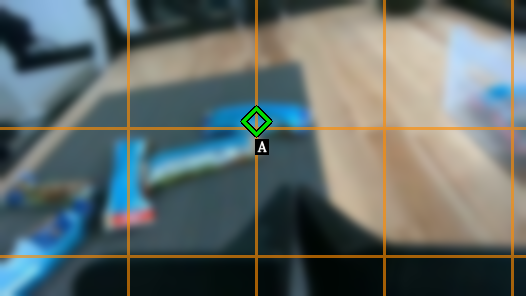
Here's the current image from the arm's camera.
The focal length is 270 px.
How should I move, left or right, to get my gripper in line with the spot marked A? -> Relative to my fingers, the spot marked A is on my left.
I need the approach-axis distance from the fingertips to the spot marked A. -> The forward offset of the spot marked A from the gripper's fingertips along the gripper's axis is 19.4 cm.
